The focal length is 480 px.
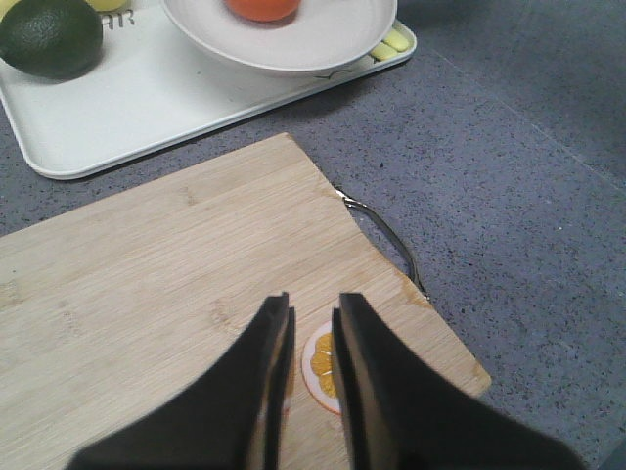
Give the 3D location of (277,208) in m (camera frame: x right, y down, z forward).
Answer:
(-0.026, -0.004, 0.348)

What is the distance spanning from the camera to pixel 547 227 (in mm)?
375

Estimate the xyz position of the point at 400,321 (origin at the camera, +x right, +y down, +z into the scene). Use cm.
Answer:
(5.4, 6.8, 30.0)

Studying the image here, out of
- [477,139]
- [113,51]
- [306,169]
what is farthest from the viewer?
[113,51]

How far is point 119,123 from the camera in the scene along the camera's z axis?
1.324ft

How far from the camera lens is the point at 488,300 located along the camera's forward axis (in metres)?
0.333

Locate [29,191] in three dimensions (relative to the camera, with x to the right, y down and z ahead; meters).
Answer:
(-0.211, -0.016, 0.359)

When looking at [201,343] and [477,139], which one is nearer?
[201,343]

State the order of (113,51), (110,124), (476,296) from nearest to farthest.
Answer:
(476,296)
(110,124)
(113,51)

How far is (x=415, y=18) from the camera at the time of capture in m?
0.547

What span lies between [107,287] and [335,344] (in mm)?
224

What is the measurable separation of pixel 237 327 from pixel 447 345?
0.420ft

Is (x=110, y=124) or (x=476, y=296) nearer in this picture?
(x=476, y=296)

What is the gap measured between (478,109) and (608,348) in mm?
236

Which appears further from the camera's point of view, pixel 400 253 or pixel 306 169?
pixel 306 169

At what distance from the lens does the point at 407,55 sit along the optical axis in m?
0.480

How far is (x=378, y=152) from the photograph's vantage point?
1.351 feet

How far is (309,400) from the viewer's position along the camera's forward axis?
0.266m

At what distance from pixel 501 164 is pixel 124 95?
334 mm

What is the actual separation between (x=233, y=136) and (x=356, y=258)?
16.2cm

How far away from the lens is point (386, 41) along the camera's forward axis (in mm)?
499

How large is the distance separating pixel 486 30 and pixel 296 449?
1.578ft

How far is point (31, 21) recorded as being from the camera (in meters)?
0.387
